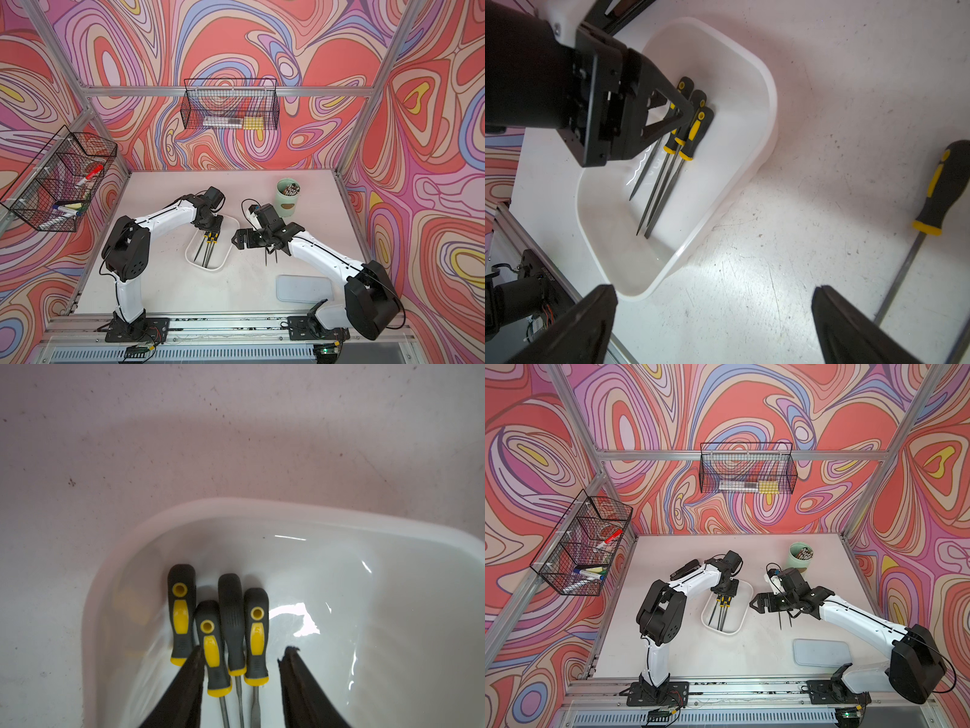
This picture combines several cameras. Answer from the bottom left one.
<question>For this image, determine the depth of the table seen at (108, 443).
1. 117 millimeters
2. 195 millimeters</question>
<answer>1. 117 millimeters</answer>
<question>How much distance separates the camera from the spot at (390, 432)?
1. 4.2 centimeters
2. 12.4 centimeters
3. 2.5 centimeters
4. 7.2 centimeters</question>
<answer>2. 12.4 centimeters</answer>
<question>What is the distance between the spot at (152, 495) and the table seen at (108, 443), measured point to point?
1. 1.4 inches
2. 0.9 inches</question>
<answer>1. 1.4 inches</answer>
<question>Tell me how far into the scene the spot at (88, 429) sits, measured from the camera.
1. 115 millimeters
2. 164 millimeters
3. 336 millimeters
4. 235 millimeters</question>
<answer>1. 115 millimeters</answer>
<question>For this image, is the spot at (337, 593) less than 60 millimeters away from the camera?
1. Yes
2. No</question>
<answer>2. No</answer>
